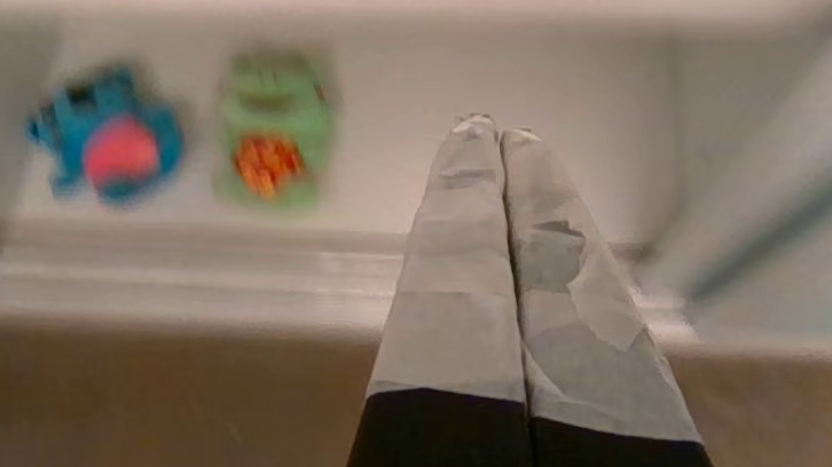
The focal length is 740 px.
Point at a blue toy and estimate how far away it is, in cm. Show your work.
Pixel: (109, 132)
Edges: (56, 159), (172, 111)
Size in the image = sqrt((172 - 56)**2 + (159 - 111)**2) = 126 px
Real size ~ 12.9 cm
Distance = focal length * real size / size in the image = 740 * 12.9 / 126 = 75.8 cm
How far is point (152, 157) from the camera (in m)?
0.791
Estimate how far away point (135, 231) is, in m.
0.823
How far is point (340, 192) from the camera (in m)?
0.824
